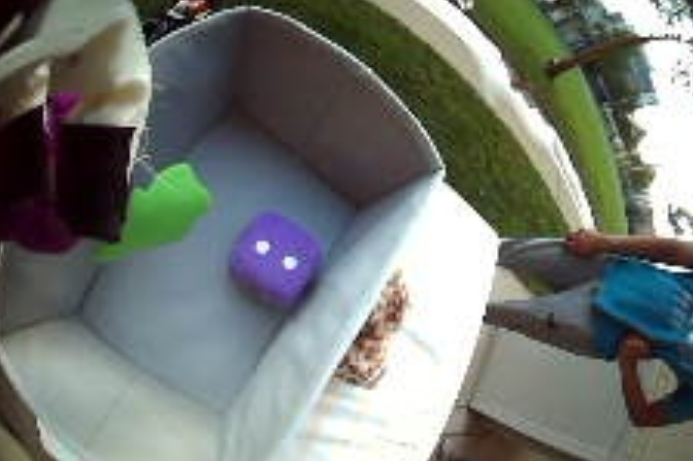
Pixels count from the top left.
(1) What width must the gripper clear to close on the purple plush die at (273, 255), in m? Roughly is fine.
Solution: ~0.08 m
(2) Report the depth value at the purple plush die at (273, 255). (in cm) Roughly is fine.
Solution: ~20 cm
